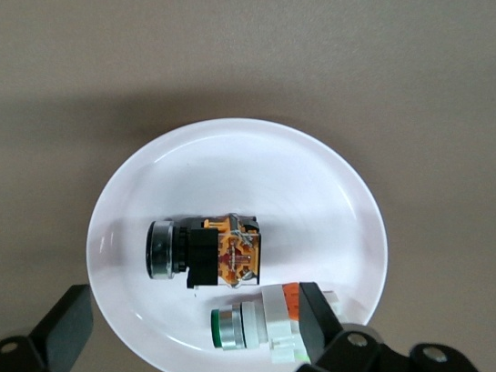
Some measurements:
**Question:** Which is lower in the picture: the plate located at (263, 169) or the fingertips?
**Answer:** the fingertips

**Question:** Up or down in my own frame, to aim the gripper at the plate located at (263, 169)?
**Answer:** up

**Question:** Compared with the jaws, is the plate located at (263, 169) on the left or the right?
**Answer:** right

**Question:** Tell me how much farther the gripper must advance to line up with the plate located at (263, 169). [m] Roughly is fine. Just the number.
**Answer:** 0.06

